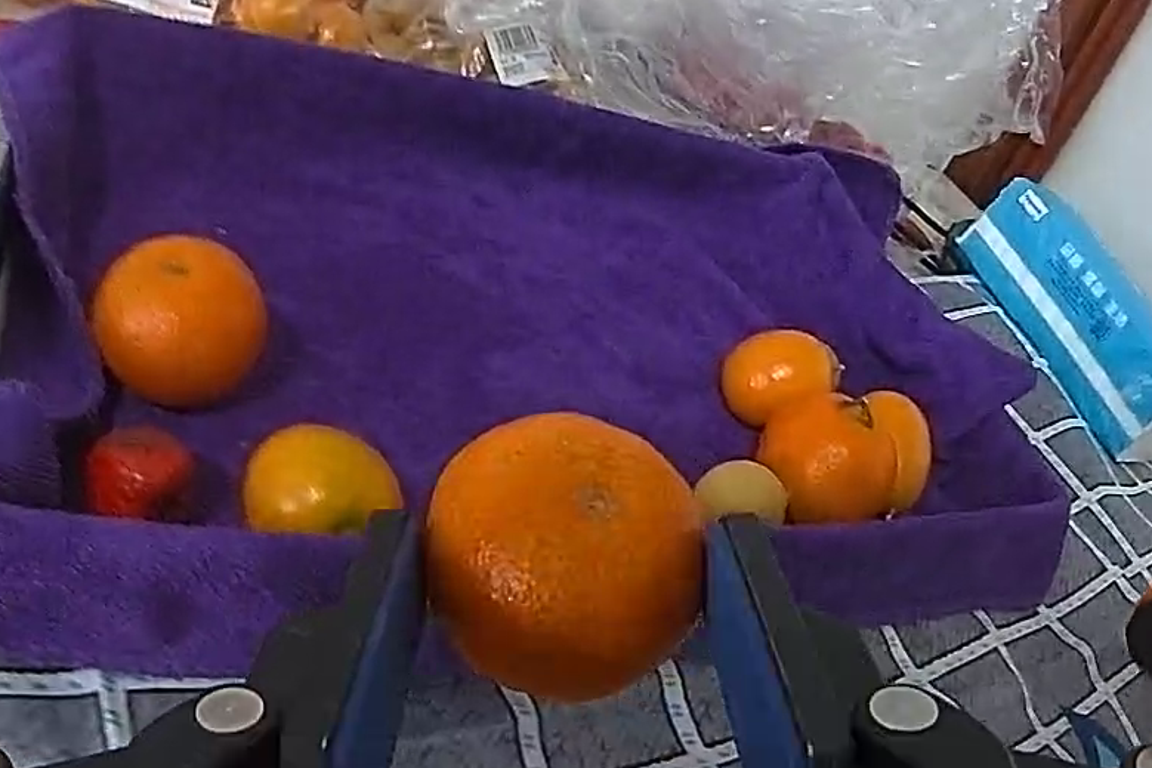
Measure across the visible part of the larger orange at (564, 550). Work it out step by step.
Physical span ≈ 3.9 cm
Opposite edges: (564, 413), (564, 700)
Span in the image = 700 − 413 = 287 px
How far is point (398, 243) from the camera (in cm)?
28.9
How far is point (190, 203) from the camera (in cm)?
25.9
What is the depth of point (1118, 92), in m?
0.620
